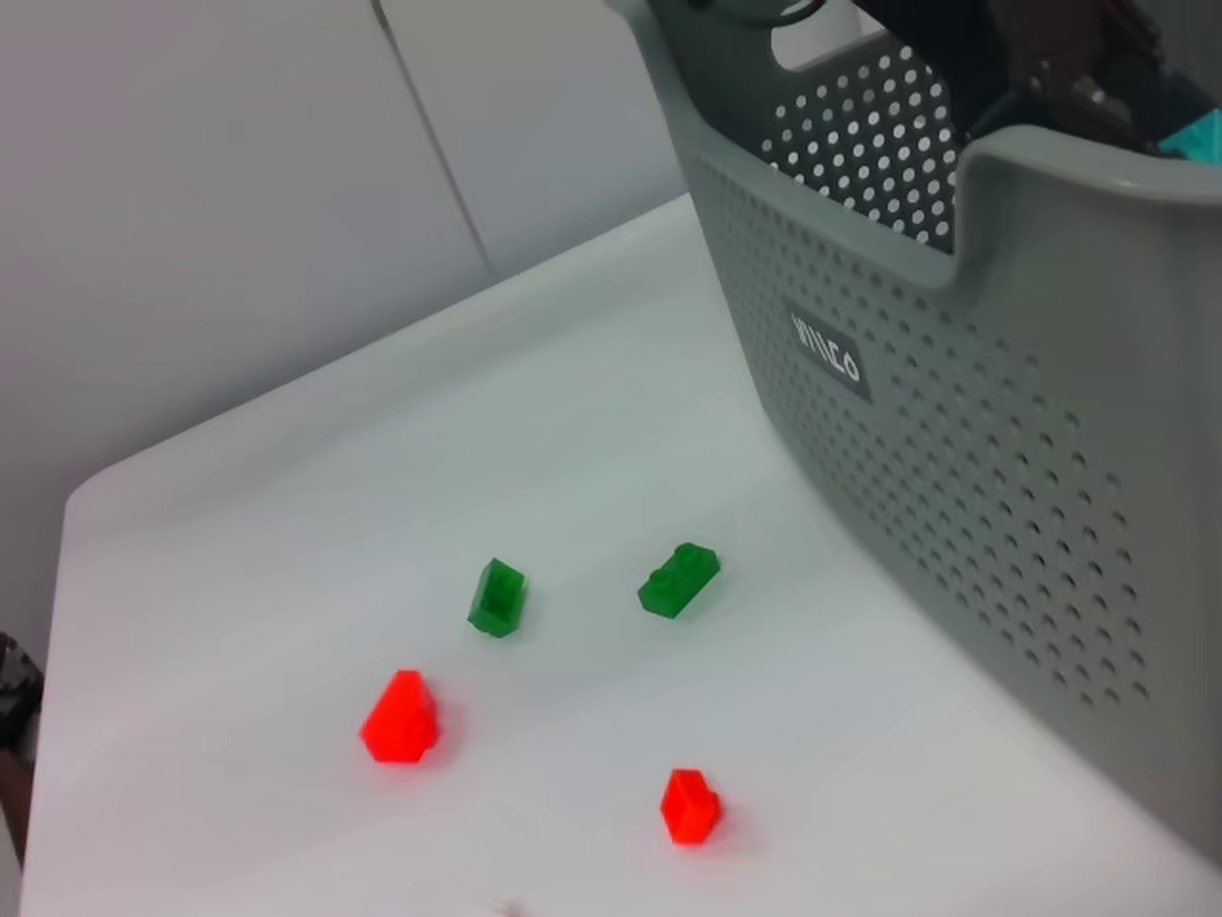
To grasp the red block at 401,726, the gripper must open about 1.0 in.
The vector from the small green block at 684,574 to the red block at 401,726 has a length of 4.7 in.
The red block at 401,726 sits 16.7 in from the camera.
